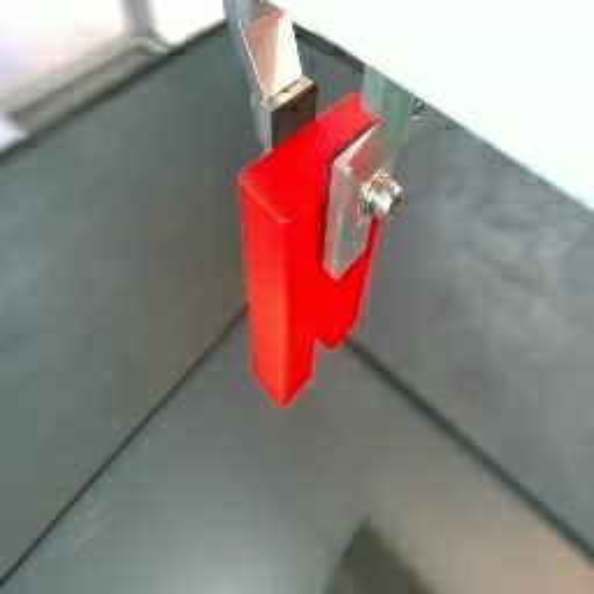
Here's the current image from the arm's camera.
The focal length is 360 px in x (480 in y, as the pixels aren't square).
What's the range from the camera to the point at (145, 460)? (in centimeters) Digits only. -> 35.1
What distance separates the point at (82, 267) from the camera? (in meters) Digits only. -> 0.328
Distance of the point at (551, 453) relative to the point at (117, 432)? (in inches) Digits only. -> 15.8
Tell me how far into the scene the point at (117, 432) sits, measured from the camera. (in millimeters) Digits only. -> 348
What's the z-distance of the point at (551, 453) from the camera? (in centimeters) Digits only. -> 32.2
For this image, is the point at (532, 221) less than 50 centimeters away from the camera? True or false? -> True
